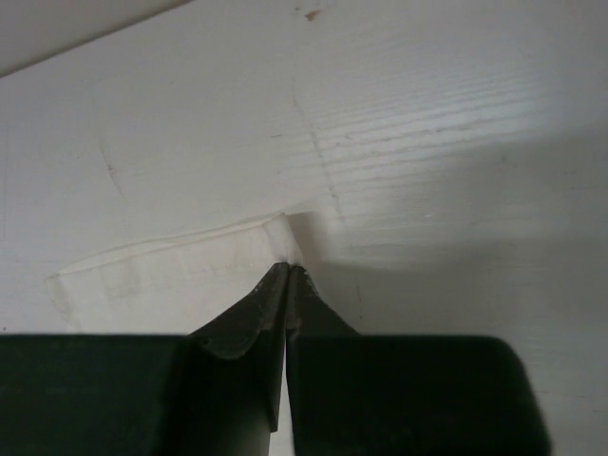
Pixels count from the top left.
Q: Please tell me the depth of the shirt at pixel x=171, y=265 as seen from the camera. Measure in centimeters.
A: approx. 19.4 centimetres
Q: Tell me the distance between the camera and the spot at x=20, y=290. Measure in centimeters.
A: approx. 25.5 centimetres
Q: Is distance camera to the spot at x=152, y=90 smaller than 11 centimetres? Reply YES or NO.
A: NO
